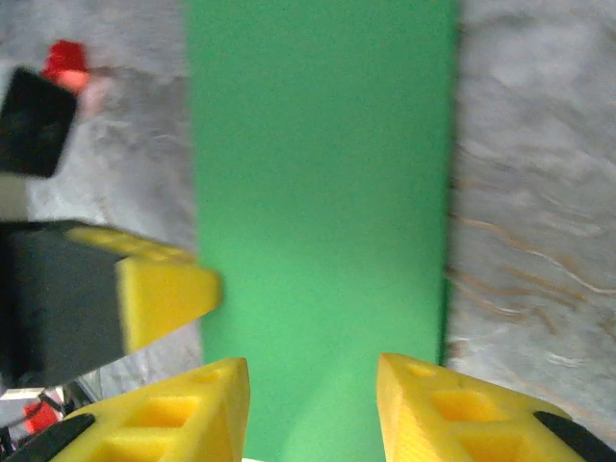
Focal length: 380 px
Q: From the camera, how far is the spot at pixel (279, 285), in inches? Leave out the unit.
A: 5.9
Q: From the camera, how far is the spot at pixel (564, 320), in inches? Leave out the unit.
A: 3.9
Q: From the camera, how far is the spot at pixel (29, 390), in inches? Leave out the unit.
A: 5.7
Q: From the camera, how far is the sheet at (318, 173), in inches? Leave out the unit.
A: 5.5
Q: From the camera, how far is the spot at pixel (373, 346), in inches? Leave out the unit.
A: 5.3
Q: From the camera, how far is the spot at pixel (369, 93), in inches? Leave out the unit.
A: 5.1
